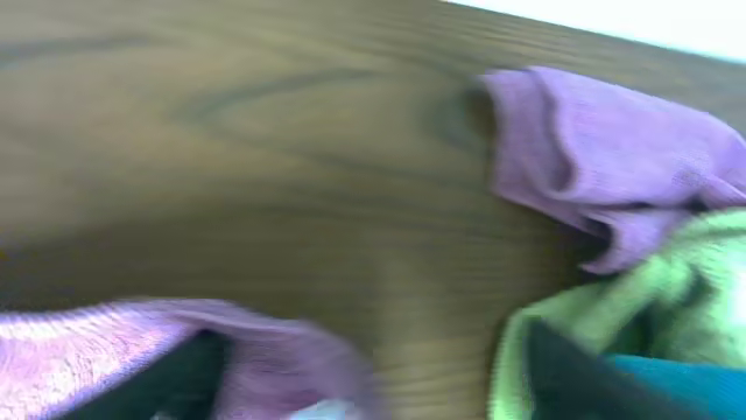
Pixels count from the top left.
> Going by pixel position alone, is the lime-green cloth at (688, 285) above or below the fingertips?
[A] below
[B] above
B
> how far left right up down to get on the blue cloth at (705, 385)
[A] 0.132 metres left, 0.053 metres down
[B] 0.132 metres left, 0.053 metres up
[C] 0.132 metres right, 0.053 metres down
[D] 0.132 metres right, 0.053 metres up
C
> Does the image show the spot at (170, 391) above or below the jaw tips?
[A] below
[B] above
A
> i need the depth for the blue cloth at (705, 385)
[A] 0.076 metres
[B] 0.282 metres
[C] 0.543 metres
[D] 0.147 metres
D
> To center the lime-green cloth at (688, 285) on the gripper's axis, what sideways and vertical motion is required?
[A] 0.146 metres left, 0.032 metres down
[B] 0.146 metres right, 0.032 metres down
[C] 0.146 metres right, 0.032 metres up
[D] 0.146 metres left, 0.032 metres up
B
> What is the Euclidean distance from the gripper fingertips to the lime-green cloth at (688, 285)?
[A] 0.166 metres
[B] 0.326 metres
A
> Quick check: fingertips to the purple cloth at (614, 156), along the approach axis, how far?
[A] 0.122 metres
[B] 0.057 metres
A
